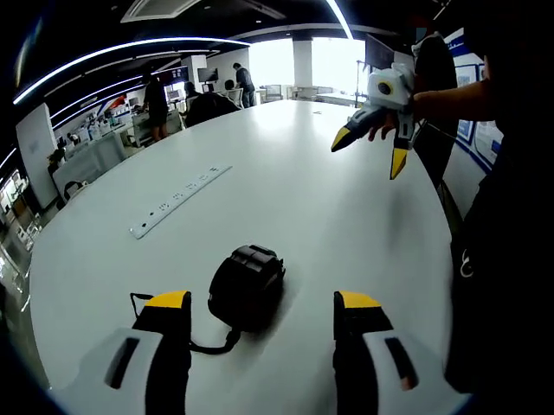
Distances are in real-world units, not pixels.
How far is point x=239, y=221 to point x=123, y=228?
Approximately 264 millimeters

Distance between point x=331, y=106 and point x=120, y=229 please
Approximately 1660 millimeters

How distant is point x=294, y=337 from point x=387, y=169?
Approximately 502 millimeters

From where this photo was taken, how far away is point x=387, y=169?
Approximately 450 millimeters

